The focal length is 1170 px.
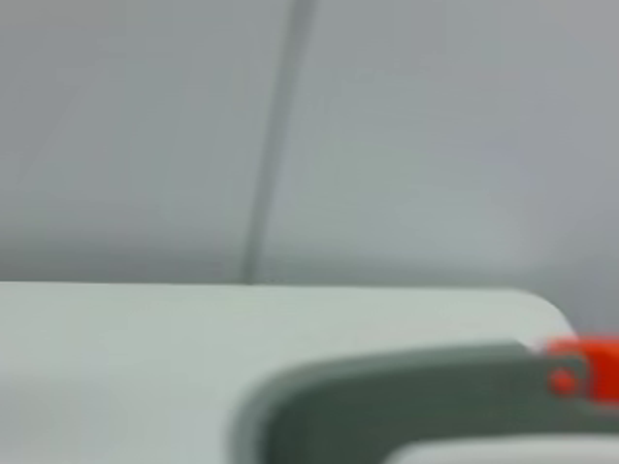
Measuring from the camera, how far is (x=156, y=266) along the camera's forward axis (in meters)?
0.763

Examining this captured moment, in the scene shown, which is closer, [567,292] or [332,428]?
[332,428]

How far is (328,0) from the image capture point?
68.5 centimetres

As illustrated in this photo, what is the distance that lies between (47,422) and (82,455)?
31 mm

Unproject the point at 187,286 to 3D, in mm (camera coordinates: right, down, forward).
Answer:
(-76, 34, 730)

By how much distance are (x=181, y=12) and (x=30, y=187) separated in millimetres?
144

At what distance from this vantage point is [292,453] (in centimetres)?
38.5

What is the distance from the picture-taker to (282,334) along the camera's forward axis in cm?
70.1

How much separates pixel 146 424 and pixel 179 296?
12.0 centimetres

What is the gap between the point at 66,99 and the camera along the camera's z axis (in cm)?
68.6

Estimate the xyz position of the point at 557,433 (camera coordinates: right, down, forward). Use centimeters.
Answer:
(8.8, 7.2, 42.1)

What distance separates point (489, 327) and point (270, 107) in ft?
0.637

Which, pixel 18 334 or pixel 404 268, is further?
pixel 404 268

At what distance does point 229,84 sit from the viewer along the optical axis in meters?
0.702

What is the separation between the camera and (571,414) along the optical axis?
16.43 inches

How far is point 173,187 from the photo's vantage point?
0.733m

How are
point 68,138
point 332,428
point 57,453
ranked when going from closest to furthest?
point 332,428
point 57,453
point 68,138

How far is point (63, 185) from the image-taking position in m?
0.717

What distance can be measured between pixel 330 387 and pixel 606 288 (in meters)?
0.518

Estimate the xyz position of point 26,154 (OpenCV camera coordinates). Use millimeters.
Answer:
(-170, -47, 700)

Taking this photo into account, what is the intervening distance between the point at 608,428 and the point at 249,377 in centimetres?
27.5

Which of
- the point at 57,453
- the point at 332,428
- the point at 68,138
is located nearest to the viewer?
the point at 332,428
